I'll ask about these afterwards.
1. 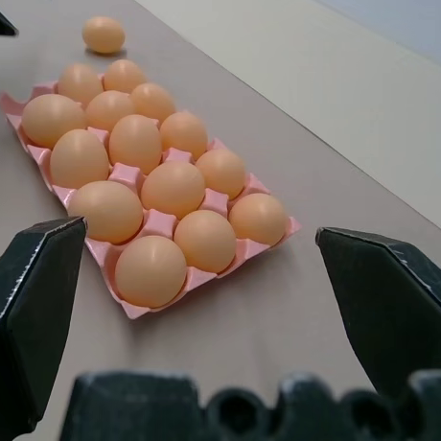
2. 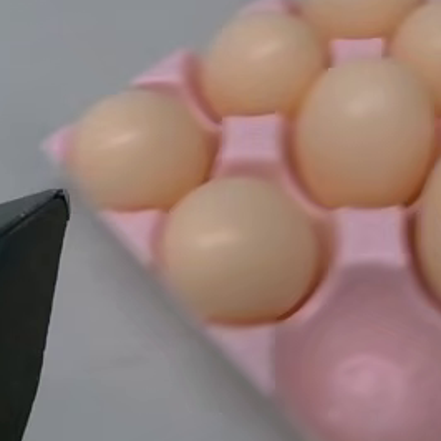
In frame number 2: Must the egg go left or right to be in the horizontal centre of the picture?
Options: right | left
left
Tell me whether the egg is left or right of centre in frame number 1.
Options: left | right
left
